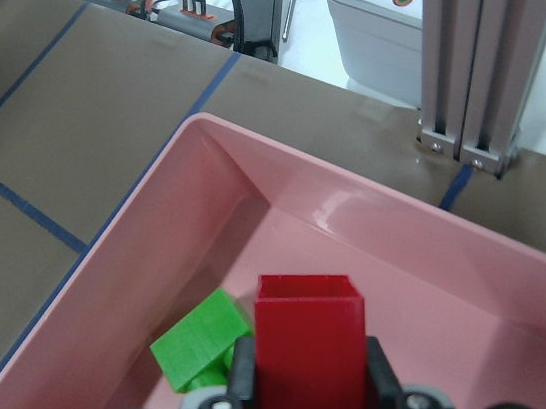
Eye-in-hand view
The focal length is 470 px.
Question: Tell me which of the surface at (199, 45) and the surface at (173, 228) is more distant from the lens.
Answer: surface at (199, 45)

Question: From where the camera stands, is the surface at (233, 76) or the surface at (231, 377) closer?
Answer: surface at (231, 377)

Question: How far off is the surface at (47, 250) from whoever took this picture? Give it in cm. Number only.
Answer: 43

